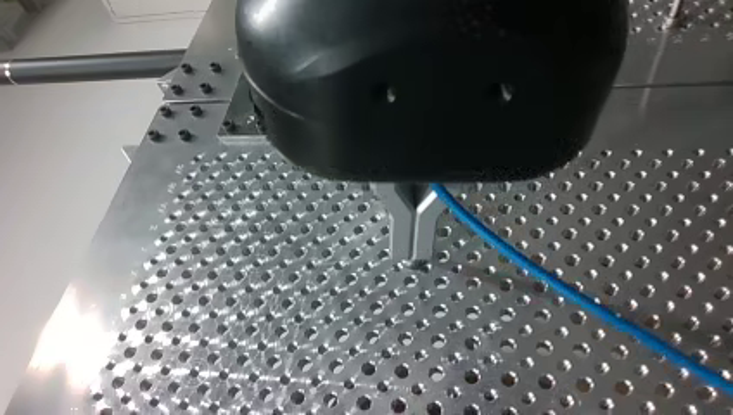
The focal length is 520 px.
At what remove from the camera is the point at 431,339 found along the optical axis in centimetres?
31.9

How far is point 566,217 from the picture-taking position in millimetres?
351

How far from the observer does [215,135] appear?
456 mm

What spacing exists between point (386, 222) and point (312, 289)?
0.233 feet

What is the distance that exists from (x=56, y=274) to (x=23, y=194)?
35.5 cm

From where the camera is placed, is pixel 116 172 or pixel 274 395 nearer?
pixel 274 395

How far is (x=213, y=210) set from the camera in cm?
40.8

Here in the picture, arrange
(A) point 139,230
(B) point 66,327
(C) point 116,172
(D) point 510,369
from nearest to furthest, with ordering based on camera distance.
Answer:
(D) point 510,369
(B) point 66,327
(A) point 139,230
(C) point 116,172

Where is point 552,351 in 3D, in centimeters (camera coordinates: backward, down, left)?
(-30.2, 7.3, -10.3)

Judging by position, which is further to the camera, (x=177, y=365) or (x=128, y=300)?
(x=128, y=300)

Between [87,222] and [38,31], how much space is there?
1031 mm

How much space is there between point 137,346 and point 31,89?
1870mm

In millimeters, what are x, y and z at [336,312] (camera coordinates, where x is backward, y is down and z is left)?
(-339, 57, 23)

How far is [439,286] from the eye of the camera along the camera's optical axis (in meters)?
0.345

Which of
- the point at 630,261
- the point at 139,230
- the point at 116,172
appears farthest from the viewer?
the point at 116,172

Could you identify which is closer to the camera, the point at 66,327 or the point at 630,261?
the point at 630,261

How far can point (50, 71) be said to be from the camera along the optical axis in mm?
618

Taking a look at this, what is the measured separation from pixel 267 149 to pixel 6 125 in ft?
5.704

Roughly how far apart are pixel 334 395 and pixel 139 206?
230 millimetres

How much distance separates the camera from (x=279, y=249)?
14.77 inches

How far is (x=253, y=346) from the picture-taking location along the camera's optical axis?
0.335m

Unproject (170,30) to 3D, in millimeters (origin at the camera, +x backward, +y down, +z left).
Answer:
(-1832, -673, 702)

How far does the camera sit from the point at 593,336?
0.304 m
